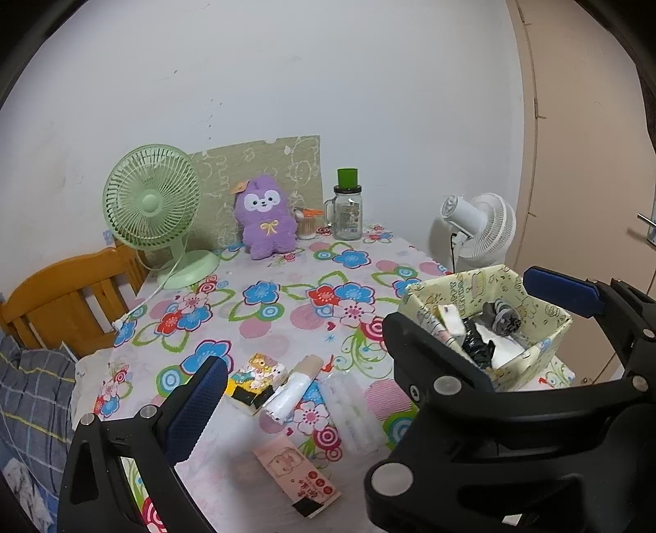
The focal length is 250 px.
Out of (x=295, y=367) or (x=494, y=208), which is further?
(x=494, y=208)

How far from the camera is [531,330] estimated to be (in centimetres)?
27.7

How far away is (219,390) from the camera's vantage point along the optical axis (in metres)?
0.097

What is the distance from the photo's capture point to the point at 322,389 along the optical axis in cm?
29.0

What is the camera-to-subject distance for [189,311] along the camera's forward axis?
0.430 metres

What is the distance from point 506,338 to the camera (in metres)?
0.293

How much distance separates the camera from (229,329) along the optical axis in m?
0.387

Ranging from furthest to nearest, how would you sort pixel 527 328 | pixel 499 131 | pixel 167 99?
pixel 499 131
pixel 167 99
pixel 527 328

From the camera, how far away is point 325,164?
26.61 inches

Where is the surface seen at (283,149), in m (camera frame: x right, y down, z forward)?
(-0.131, -0.378, 0.612)

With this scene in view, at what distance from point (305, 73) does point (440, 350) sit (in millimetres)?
754

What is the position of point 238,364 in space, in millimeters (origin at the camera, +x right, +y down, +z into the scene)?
(-129, 108, 325)

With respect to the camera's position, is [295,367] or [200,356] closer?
[295,367]

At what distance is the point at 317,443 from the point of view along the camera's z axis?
0.753ft

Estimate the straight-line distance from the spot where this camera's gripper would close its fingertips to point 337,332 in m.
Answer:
0.246

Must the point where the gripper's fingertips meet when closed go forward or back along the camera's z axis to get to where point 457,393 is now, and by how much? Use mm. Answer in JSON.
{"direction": "back", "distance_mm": 77}

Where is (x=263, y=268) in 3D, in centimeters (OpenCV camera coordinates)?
(-15.2, -4.1, 55.8)

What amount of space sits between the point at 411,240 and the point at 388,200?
202mm

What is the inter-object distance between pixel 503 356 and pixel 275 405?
28.8cm

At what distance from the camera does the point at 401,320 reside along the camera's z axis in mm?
93

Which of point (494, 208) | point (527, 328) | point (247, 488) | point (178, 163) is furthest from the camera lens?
point (494, 208)

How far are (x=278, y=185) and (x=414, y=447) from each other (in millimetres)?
677

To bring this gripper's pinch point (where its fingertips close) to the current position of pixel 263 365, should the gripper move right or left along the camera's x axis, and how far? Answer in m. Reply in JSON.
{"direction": "left", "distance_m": 0.084}

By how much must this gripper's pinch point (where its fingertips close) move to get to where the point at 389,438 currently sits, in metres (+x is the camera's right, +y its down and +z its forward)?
(0.062, 0.127, 0.097)

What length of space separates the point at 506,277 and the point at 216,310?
500 mm

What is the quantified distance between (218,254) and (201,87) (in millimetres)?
474

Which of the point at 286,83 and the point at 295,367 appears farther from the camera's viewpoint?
the point at 286,83
